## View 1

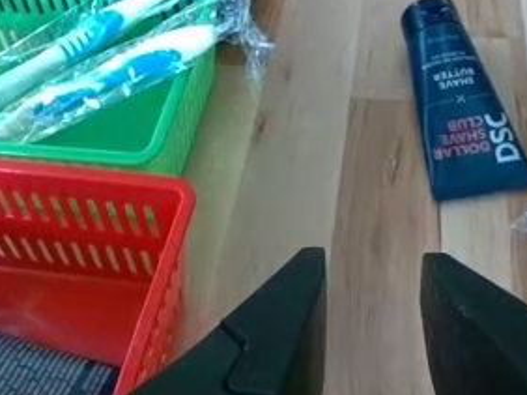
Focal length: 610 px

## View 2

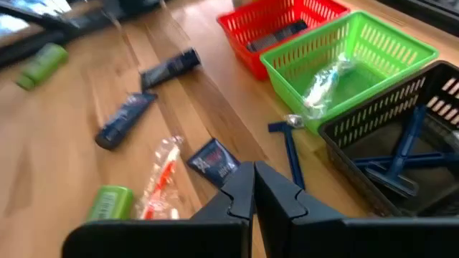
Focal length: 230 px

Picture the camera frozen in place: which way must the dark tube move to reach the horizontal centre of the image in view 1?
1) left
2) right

1)

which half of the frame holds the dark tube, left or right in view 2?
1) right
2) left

2)

